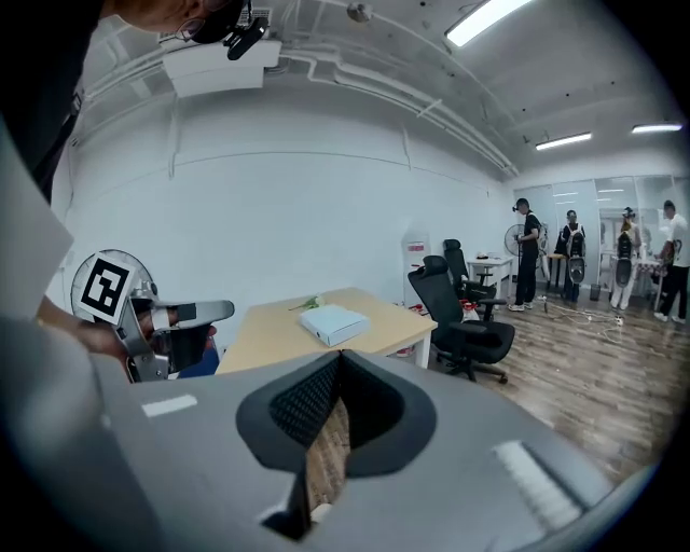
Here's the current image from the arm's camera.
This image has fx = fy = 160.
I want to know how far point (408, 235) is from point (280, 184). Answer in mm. Approximately 1484 mm.
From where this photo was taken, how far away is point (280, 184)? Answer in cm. The camera is 137.2 cm from point (280, 184).
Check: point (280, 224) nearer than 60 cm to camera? No
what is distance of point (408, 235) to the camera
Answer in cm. Roughly 184.2 cm.
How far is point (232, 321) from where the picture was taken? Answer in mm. It's 1287 mm away.
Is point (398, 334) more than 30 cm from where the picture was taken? Yes
